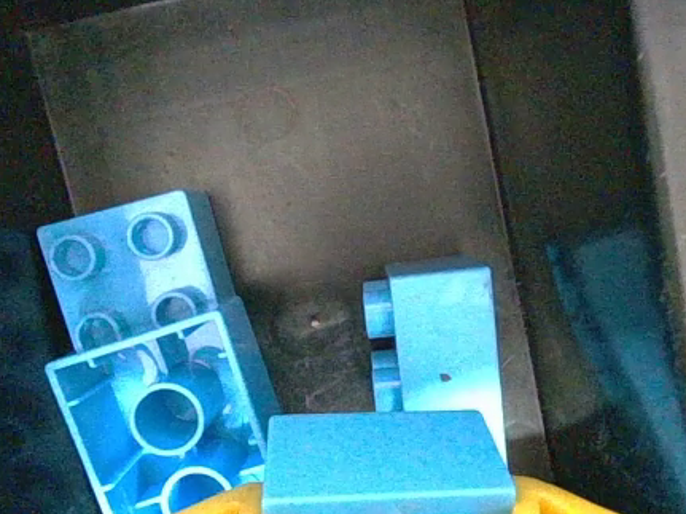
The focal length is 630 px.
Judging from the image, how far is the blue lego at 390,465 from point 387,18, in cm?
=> ~10.2 cm
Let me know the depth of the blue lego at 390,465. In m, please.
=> ~0.081 m
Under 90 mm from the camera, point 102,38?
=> no
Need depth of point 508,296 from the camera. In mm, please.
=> ~147 mm
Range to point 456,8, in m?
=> ~0.142 m
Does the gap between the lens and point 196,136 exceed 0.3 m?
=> no
